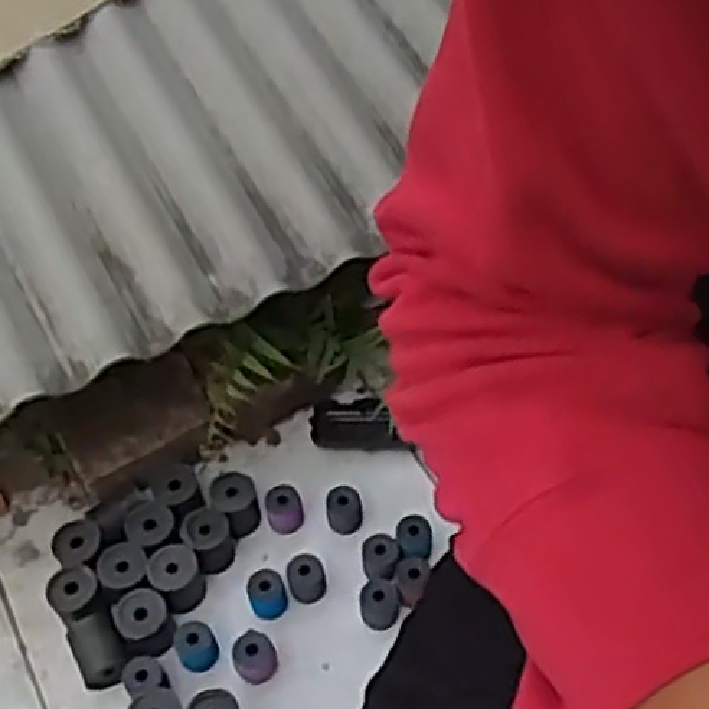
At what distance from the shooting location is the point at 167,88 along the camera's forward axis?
1018 mm

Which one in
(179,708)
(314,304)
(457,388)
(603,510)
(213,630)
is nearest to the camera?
(603,510)

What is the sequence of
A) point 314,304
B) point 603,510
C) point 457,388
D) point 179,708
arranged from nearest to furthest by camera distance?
point 603,510 → point 457,388 → point 179,708 → point 314,304

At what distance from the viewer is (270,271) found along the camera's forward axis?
0.935m

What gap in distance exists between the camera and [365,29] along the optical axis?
42.40 inches

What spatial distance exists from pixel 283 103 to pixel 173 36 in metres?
0.133

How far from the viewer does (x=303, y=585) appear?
35.79 inches

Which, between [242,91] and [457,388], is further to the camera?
[242,91]

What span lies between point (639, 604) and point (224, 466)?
2.532 feet

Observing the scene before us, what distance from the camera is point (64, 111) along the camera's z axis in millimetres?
991

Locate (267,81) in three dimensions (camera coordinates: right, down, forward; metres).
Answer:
(-0.087, -0.277, 1.037)

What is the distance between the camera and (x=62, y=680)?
889 millimetres

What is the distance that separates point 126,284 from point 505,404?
0.673m

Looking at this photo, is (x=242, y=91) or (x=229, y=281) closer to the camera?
(x=229, y=281)

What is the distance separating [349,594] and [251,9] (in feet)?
2.001

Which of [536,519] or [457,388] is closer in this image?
[536,519]

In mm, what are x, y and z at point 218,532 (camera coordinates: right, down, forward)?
(-121, 160, 914)

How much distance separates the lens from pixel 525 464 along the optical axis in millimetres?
309

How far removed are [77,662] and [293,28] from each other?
65.9 cm

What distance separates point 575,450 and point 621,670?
6.8 centimetres

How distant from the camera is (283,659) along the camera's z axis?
0.897m

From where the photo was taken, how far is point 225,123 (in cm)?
101.0

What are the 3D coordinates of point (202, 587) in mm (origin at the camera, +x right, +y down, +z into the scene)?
(-136, 210, 921)
